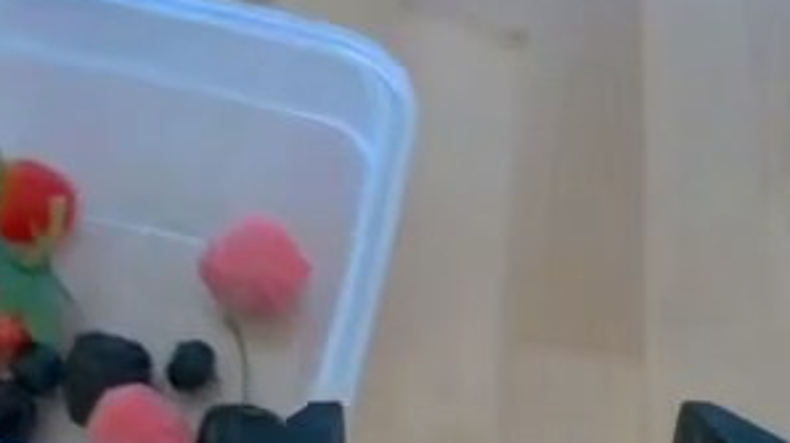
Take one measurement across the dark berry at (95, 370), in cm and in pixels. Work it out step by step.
True span: about 2.3 cm
Opposite edges: (64, 390), (139, 345)
Span in the image = sqrt((139 - 64)^2 + (390 - 345)^2) = 87 px
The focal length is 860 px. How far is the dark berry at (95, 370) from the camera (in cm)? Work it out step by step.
Depth = focal length * true span / span in the image = 860 * 2.3 / 87 = 22.7 cm
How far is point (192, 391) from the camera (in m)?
0.250
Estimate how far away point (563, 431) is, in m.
0.264
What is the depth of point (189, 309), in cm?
26.5
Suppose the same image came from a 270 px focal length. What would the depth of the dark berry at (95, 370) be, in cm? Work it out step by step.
Depth = focal length * true span / span in the image = 270 * 2.3 / 87 = 7.1 cm
